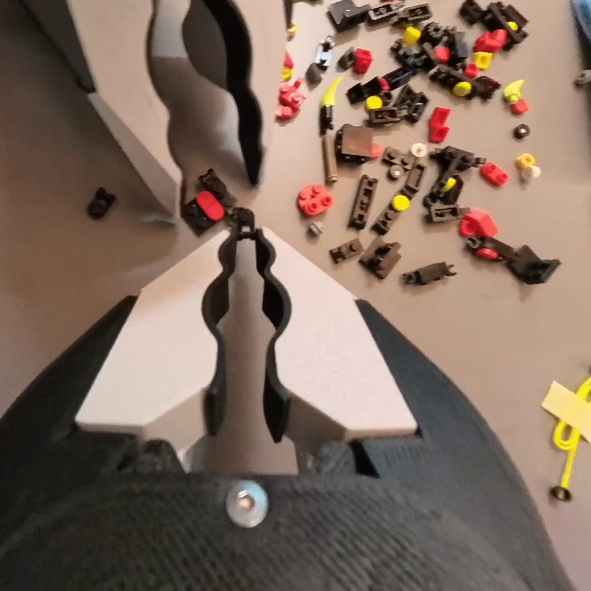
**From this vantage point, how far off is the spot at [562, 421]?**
8.3 inches.

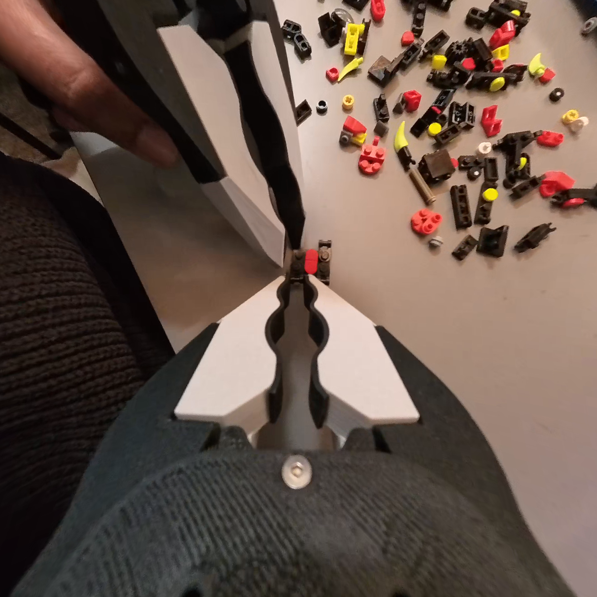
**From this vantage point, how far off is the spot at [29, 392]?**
3.9 inches.

